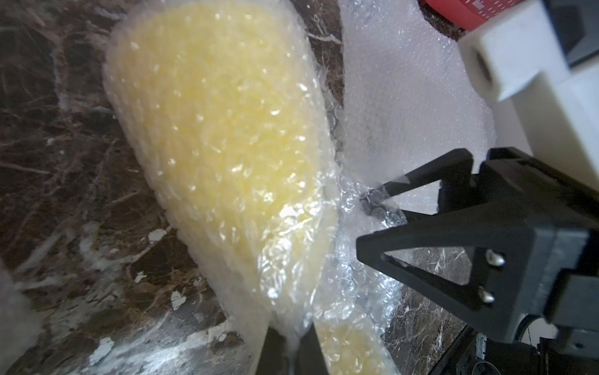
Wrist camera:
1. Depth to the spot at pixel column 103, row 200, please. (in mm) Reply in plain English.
The spot at pixel column 103, row 200 sits about 119 mm away.
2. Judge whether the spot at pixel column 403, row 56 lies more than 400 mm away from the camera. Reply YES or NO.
NO
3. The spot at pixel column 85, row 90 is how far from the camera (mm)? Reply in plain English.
The spot at pixel column 85, row 90 sits about 120 mm away.
